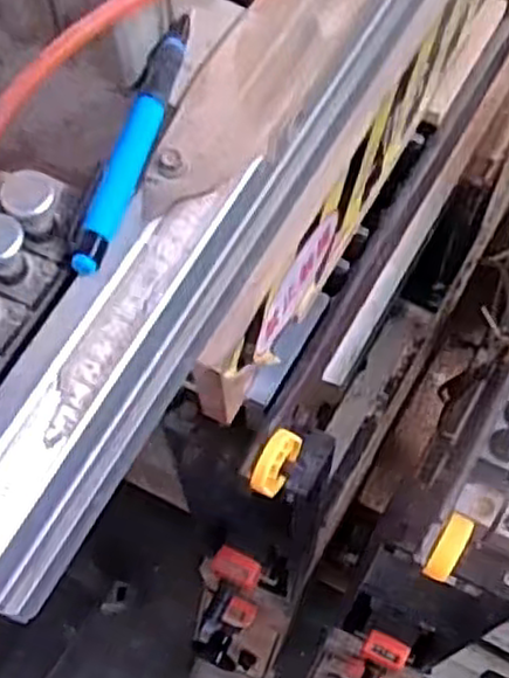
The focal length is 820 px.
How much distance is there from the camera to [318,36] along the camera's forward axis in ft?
1.291

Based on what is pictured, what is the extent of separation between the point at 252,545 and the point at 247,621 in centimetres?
20.0

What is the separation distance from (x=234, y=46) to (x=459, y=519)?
320mm

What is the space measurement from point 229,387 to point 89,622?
3.167ft

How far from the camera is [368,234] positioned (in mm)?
634

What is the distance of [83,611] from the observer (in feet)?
4.215

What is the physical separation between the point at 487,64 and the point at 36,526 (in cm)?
58.1

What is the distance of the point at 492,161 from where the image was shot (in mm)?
880

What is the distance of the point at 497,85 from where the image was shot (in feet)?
2.771

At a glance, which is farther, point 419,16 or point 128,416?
point 419,16

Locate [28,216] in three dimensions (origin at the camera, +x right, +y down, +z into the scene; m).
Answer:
(-0.083, -0.042, 0.324)

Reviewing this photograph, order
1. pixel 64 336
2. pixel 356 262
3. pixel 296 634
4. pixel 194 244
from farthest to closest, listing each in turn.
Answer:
pixel 296 634, pixel 356 262, pixel 194 244, pixel 64 336

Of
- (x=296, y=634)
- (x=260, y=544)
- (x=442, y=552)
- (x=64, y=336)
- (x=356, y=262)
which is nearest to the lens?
(x=64, y=336)

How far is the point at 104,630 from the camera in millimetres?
1315

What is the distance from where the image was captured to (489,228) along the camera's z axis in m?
1.224

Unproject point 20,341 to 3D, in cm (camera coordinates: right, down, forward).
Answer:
(-8.8, 0.3, 32.1)

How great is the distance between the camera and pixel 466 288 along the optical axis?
1.232 metres

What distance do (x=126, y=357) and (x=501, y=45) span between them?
21.31 inches

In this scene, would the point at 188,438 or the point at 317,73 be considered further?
the point at 188,438

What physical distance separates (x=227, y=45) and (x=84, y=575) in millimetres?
1058

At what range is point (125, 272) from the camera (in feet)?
1.105

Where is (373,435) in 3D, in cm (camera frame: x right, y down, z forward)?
(15.3, 12.6, 104.3)

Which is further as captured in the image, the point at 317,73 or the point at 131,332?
the point at 317,73
